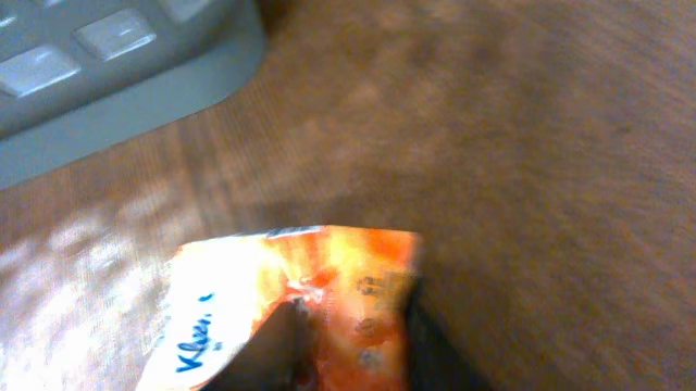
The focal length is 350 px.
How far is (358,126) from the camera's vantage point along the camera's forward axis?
15.1cm

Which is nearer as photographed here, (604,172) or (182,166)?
(604,172)

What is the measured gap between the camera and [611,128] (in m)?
0.125

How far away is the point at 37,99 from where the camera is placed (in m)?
0.142

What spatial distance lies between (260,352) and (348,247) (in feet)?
0.112

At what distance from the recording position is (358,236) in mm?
94

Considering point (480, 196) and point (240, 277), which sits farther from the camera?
point (480, 196)

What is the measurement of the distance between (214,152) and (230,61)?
44 mm

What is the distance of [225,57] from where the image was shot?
0.163 meters

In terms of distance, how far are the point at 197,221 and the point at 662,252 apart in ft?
0.527

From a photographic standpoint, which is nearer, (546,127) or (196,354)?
(196,354)

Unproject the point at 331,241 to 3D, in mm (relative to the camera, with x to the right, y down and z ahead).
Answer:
(-4, 12, 93)

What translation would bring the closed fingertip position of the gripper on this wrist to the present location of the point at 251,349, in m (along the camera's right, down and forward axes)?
(-0.018, -0.005, -0.028)

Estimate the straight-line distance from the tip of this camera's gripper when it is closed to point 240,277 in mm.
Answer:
32

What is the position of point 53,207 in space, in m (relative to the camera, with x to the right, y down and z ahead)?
(-0.141, 0.006, 0.170)

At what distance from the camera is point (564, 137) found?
12.7cm

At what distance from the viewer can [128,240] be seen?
0.149 m

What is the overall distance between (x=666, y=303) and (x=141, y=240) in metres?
0.181

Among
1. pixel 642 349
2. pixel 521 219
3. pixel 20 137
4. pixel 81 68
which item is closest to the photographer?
pixel 642 349

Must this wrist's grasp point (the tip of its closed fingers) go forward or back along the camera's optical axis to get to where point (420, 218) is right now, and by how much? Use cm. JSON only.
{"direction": "forward", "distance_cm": 3.0}

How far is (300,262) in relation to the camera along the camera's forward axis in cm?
9.2

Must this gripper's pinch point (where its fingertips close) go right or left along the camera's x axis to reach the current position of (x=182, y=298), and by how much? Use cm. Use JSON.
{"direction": "left", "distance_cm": 4.9}

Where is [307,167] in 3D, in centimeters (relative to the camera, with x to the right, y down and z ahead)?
(-1.6, -1.1, 14.7)

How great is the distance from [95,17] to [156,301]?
104mm

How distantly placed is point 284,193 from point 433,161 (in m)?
0.060

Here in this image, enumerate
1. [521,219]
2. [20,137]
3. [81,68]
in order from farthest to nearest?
[20,137] > [81,68] > [521,219]

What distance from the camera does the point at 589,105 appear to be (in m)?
0.131
